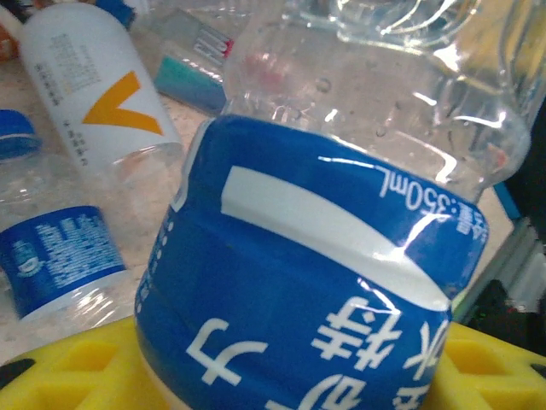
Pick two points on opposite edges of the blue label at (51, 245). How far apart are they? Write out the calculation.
True size ~ 4.0 cm
Edges: (38, 216), (71, 290)
Apparent size = sqrt((71 - 38)**2 + (290 - 216)**2) = 81 px
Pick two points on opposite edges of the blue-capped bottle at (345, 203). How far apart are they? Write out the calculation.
True size ~ 5.4 cm
Edges: (194, 141), (478, 258)
Apparent size = sqrt((478 - 194)**2 + (258 - 141)**2) = 307 px
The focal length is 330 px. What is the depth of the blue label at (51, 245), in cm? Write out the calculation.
Distance = focal length * true size / apparent size = 330 * 4.0 / 81 = 16.3 cm
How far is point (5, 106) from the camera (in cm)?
21.7
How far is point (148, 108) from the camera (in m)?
0.198
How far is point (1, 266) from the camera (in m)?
0.160
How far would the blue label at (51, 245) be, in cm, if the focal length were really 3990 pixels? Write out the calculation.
Distance = focal length * true size / apparent size = 3990 * 4.0 / 81 = 197.0 cm
